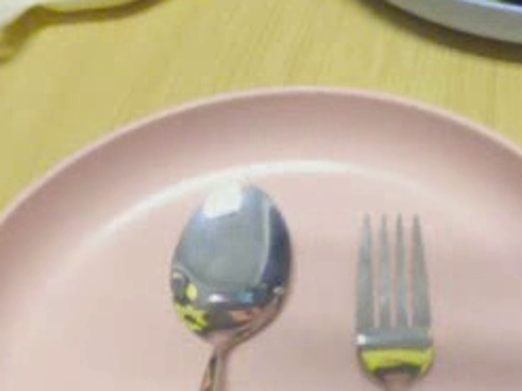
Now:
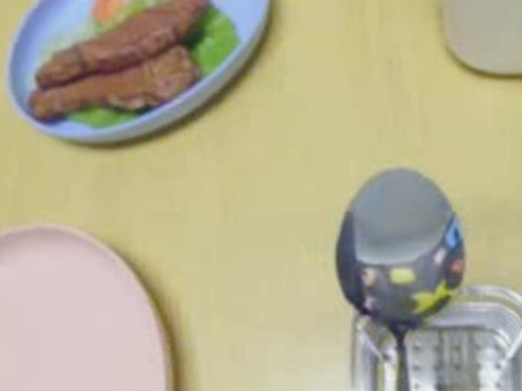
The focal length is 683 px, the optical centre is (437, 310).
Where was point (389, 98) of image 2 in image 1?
out of view
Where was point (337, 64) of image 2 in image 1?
out of view
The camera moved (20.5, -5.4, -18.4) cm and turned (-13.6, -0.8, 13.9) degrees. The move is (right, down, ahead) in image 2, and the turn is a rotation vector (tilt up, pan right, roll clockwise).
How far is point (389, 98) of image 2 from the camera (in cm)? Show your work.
Match in image 1: out of view, so can't triangulate
Estimated depth ≈ 41.6 cm
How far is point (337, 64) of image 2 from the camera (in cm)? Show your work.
Match in image 1: out of view, so can't triangulate
Estimated depth ≈ 42.4 cm
